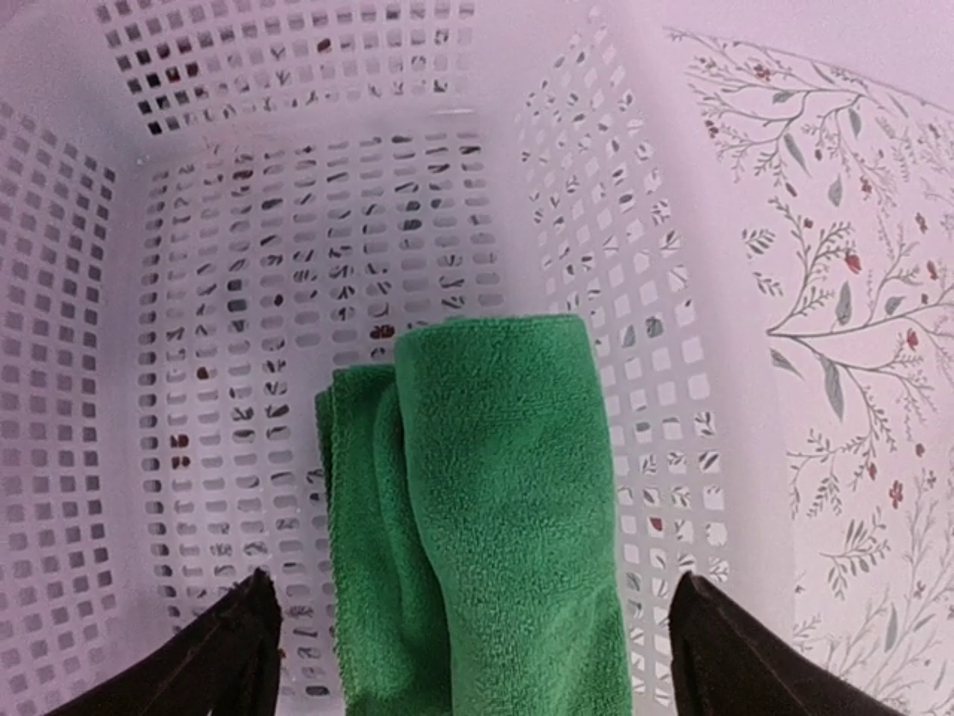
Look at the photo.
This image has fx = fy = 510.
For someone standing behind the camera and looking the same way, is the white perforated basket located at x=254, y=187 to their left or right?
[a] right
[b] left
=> [b]
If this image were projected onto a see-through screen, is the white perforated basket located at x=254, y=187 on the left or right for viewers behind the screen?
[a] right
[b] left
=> [a]
